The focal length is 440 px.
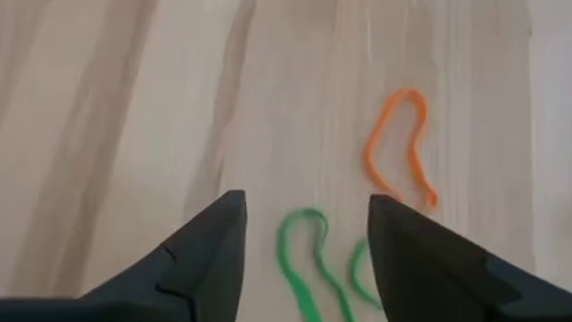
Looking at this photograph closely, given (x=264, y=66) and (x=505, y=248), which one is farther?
(x=505, y=248)

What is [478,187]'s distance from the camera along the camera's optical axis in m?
0.25

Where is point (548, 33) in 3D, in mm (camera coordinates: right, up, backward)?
(181, 88, -301)

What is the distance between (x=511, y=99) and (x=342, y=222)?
145 millimetres

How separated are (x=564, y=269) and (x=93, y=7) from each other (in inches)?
11.48

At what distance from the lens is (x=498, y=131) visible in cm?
26.6

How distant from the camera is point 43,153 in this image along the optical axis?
0.18 m

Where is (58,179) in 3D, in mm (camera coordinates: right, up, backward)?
(-93, -7, -176)

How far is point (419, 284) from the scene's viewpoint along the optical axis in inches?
3.16

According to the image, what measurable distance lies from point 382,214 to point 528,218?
0.20 meters

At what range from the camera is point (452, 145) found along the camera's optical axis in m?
0.25

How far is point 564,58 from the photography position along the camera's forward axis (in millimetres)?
301

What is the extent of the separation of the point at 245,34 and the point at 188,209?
92 mm

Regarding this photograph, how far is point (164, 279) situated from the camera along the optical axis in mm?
63

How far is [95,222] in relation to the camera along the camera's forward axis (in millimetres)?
178

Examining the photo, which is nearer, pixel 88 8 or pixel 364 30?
pixel 88 8
